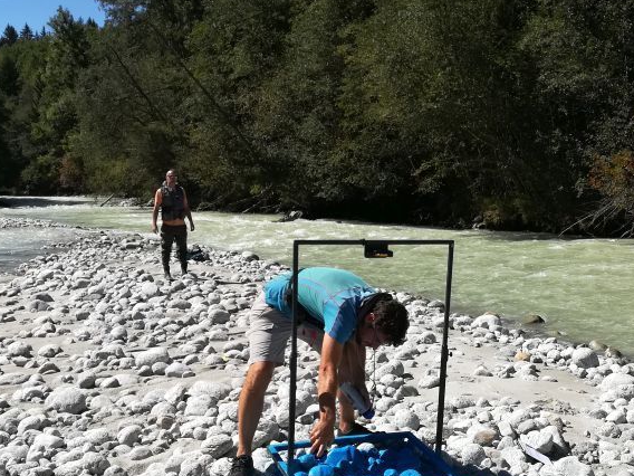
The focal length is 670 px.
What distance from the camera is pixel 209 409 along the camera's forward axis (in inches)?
217

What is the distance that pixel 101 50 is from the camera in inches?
1990

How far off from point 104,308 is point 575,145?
1884 cm

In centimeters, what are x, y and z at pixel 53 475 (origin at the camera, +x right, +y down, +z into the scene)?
(-174, 156, 441)

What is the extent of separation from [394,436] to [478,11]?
22564 millimetres

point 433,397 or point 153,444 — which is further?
point 433,397

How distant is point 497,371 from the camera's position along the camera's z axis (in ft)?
22.4

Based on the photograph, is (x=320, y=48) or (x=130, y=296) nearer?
(x=130, y=296)

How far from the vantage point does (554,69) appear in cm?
2316

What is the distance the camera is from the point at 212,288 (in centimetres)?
1128

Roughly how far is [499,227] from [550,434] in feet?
70.4

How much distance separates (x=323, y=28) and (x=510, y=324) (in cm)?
2539

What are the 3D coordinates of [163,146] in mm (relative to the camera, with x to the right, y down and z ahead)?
(-10194, -6036, 44855)

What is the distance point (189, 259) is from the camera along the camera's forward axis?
51.8 feet

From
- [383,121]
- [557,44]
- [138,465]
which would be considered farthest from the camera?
[383,121]

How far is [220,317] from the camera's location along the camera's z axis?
8.97 m

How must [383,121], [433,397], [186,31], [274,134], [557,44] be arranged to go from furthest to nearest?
1. [186,31]
2. [274,134]
3. [383,121]
4. [557,44]
5. [433,397]

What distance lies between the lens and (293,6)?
38948 mm

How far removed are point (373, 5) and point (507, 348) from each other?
27817 millimetres

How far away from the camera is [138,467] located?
4.51 meters

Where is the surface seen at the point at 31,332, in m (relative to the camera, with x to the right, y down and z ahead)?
(-3.62, 1.20, 8.54)

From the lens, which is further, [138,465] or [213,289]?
[213,289]

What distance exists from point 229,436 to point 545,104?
22.3 m
